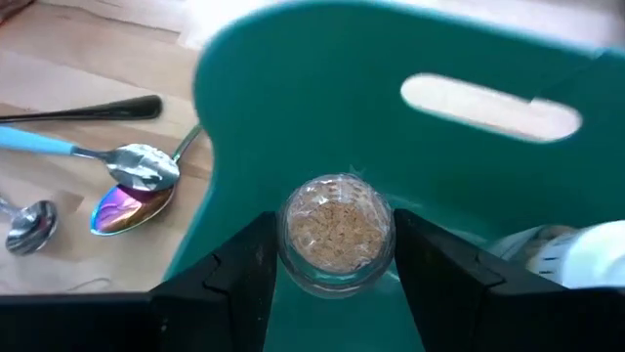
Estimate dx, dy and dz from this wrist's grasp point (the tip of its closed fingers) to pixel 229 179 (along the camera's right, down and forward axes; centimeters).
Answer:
(-4.5, -1.6, 2.4)

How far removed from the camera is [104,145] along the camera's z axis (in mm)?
225

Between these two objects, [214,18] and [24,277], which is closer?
[24,277]

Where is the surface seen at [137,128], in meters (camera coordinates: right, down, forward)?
(-0.125, -0.033, 0.228)

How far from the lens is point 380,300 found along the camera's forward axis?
17.4 cm

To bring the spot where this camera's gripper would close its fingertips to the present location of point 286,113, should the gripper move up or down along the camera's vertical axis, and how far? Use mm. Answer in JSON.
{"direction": "up", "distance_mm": 44}

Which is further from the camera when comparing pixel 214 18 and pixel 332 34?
pixel 214 18

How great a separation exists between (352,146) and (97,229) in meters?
0.153

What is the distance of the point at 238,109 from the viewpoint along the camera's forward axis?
0.388ft

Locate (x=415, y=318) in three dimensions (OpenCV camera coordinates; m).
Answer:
(0.031, 0.043, 0.094)

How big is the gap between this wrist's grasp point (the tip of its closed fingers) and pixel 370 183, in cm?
8.2

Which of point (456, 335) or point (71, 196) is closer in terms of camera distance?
point (456, 335)

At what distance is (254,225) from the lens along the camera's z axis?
0.309ft

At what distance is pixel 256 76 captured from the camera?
113 millimetres

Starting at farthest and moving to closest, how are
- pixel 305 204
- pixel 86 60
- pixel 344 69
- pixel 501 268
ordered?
pixel 86 60 → pixel 344 69 → pixel 305 204 → pixel 501 268

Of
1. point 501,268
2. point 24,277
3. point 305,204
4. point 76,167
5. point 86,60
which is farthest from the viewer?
point 86,60

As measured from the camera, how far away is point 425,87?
0.737 feet

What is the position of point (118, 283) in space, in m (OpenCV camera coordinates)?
(-0.116, 0.066, 0.190)

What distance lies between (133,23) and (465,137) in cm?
27.6

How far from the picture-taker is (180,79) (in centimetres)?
24.2

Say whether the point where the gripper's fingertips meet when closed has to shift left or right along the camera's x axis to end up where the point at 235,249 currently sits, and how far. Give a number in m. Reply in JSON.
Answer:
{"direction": "left", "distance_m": 0.029}

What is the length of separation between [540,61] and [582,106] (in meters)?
0.022

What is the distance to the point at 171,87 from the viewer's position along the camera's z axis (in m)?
0.240

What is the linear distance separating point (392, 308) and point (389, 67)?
0.126 m

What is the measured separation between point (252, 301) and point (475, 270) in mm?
49

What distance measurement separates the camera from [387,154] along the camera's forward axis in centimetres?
16.1

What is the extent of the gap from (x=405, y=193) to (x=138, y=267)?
6.55 inches
